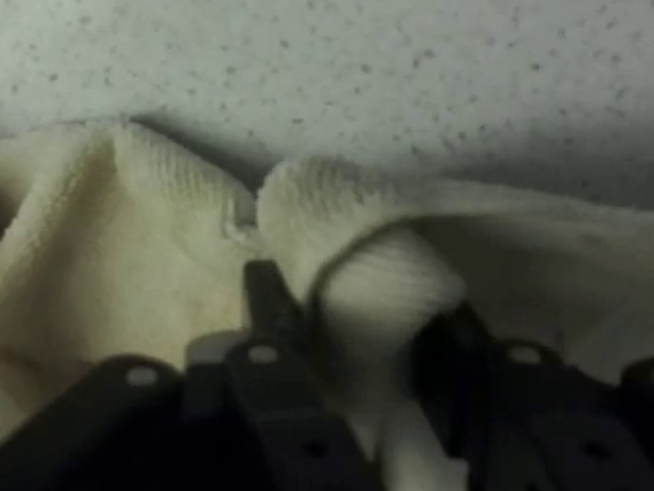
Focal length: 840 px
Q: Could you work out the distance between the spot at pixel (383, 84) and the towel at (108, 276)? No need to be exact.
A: 3 inches
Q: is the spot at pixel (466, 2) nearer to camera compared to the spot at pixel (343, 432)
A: No
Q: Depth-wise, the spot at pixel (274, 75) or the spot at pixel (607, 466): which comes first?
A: The spot at pixel (607, 466)
